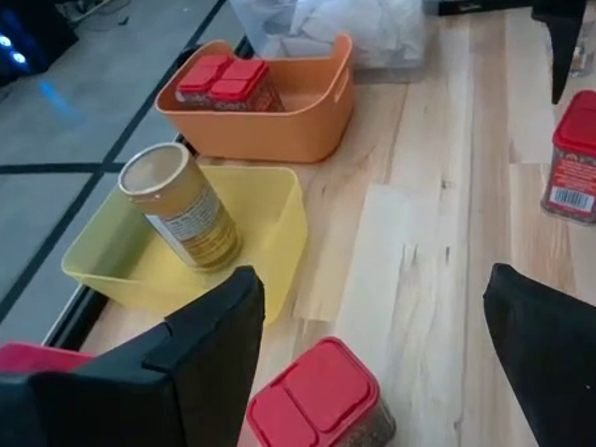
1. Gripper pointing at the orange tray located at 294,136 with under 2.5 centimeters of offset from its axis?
Nope
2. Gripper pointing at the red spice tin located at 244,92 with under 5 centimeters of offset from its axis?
Nope
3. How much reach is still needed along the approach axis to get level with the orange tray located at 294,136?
Approximately 33.7 centimeters
